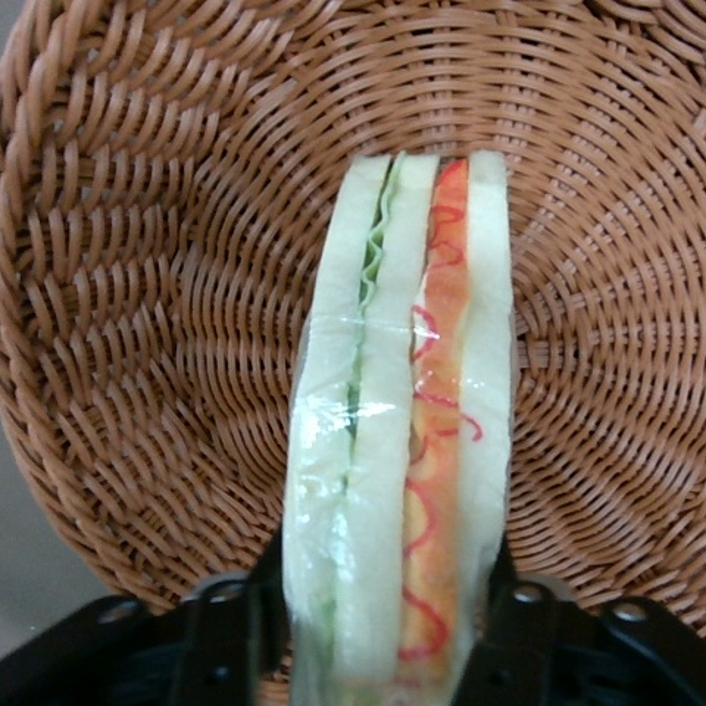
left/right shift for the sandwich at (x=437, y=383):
1.2 cm right
